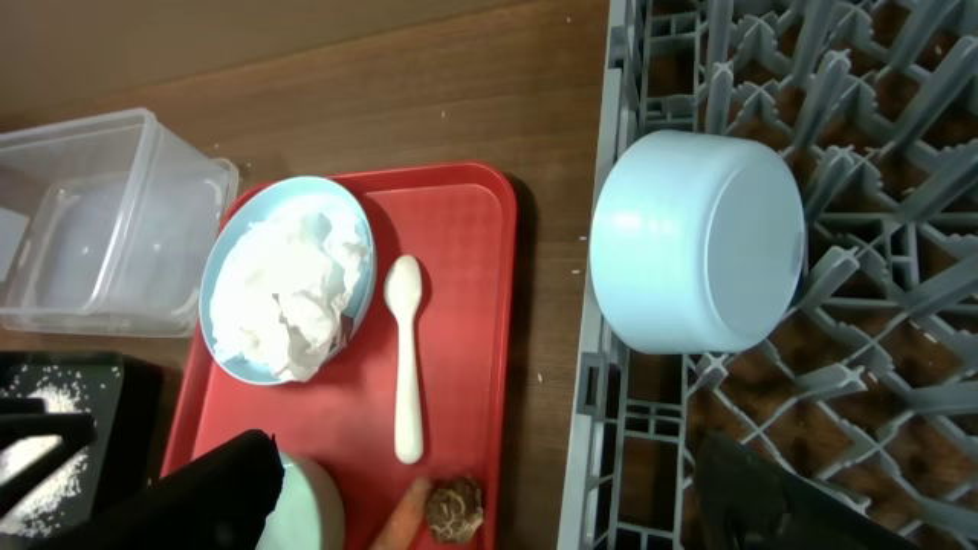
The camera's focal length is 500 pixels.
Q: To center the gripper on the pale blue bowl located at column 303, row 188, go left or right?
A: Left.
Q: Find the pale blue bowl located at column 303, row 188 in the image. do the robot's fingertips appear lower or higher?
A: Lower.
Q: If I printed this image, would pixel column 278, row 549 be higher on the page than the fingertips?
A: No.
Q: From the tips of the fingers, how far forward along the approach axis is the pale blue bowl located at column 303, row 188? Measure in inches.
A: 14.3 in.
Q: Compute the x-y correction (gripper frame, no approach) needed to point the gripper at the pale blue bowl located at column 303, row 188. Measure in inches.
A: 6.5 in to the left, 1.7 in down.
